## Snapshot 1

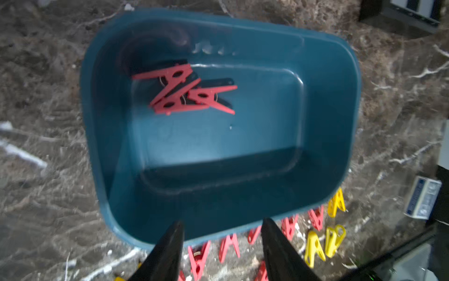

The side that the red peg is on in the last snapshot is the right.
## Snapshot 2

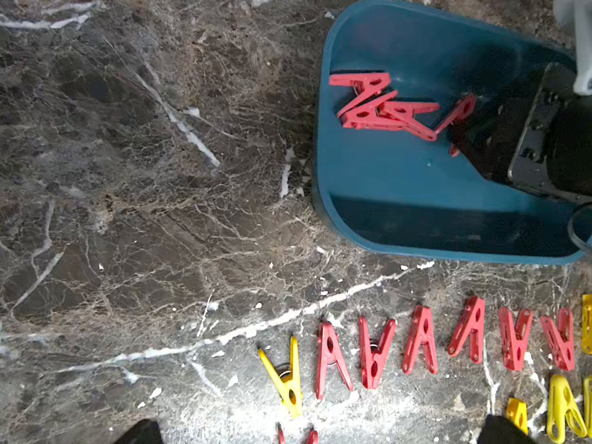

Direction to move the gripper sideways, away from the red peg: left.
